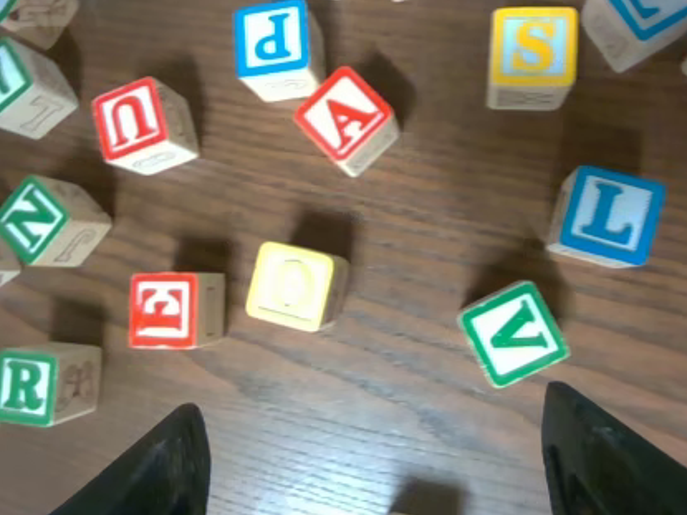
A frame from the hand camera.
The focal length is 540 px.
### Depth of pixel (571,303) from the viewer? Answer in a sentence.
From the lens, pixel (571,303) is about 21.5 centimetres away.

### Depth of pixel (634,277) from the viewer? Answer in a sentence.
From the lens, pixel (634,277) is about 21.0 centimetres away.

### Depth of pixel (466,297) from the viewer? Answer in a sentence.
From the lens, pixel (466,297) is about 22.4 centimetres away.

